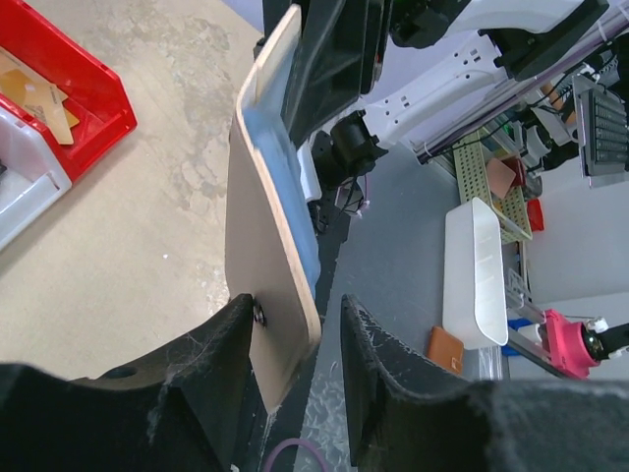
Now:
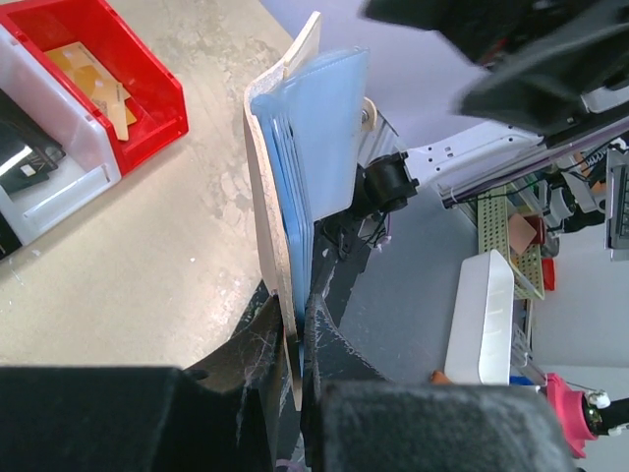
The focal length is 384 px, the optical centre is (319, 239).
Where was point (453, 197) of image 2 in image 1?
[427, 151]
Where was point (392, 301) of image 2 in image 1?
[380, 265]
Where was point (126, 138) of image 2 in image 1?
[70, 141]
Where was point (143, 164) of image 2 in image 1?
[96, 166]
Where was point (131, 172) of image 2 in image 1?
[81, 176]
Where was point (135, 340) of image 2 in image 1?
[118, 347]
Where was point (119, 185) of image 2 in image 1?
[71, 192]
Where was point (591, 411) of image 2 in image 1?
[591, 339]
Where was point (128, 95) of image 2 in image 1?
[65, 96]
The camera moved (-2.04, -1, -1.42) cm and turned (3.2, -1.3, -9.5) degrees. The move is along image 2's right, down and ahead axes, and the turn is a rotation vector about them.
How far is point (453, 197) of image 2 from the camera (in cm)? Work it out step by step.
In image 1: (427, 151)
Lens distortion: small
With the camera's turn undone = (427, 151) rotated by (-3.2, 1.3, 9.5) degrees = (447, 192)
Parallax in x = 447 − 453 = -6 px, too small to triangulate
Estimated depth ≈ 95.5 cm
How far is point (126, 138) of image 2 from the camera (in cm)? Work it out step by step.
In image 1: (70, 141)
Lens distortion: small
With the camera's turn undone = (70, 141) rotated by (-3.2, 1.3, 9.5) degrees = (103, 127)
Parallax in x = 103 − 126 = -23 px
Pixels from centre = 103 − 319 = -216 px
Depth = (focal length × move right − pixels from centre × move ahead) ÷ parallax = (384 × (-2.04) − (-216) × (-1.42)) ÷ (-23) = (-783.36 − 306.72) ÷ (-23) = -1090.08 ÷ (-23) = 47.4 cm
